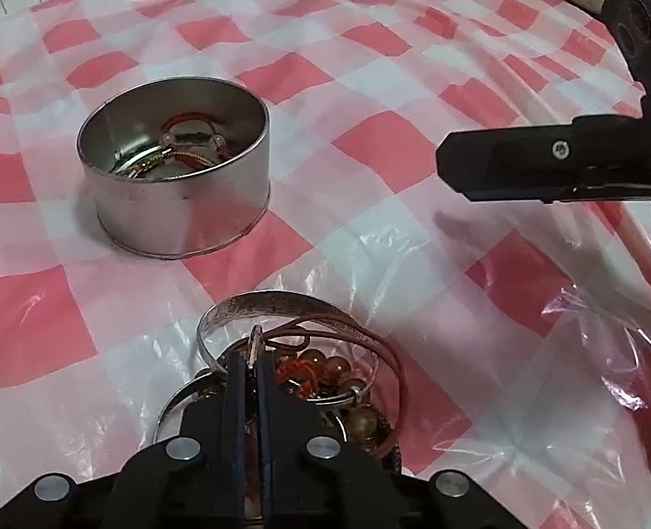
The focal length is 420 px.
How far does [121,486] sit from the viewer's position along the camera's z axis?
0.06 m

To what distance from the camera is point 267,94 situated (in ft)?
0.92

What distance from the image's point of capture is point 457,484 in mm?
72

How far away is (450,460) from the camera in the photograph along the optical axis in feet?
0.50

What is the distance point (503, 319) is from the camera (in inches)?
7.72

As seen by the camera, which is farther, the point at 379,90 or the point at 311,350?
the point at 379,90

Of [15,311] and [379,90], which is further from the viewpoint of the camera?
[379,90]

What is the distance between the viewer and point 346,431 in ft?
0.47

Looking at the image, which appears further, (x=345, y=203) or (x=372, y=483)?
(x=345, y=203)

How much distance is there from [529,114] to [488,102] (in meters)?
0.04

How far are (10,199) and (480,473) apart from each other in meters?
0.27

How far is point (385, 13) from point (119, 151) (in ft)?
1.07

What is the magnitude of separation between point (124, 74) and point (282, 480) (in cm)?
31.8

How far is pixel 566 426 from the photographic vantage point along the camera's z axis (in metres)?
0.16

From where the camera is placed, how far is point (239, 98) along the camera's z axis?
22.0 centimetres

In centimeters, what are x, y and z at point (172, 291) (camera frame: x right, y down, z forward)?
(-6.7, 1.2, 17.8)

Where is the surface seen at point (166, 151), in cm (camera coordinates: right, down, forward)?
(-9.5, -7.0, 23.6)

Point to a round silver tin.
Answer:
[178, 177]
